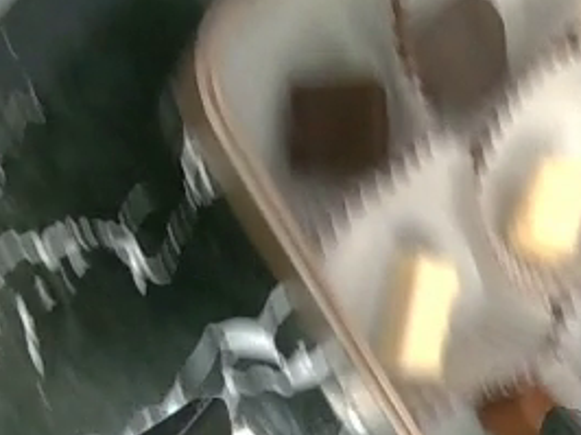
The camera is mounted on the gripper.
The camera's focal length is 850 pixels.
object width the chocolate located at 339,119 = 1in
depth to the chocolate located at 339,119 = 9in
